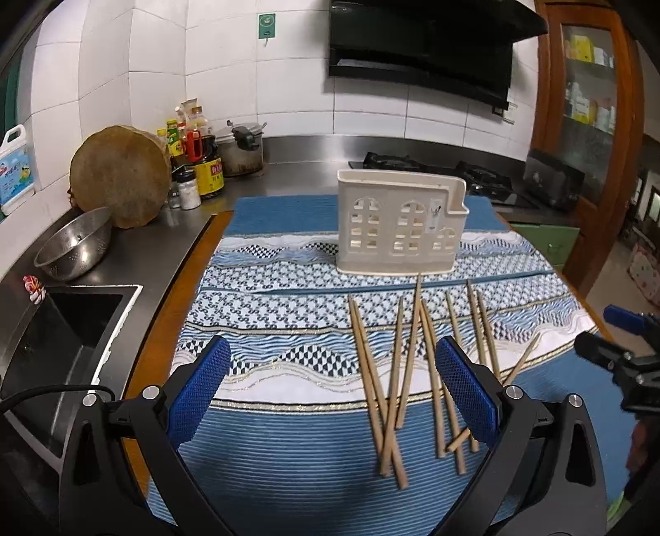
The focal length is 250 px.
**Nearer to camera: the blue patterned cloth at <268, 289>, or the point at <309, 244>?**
That's the blue patterned cloth at <268, 289>.

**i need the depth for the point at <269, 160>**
The camera is 1015 millimetres from the point at <269, 160>.

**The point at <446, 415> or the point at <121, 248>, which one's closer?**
The point at <446, 415> is closer to the camera.

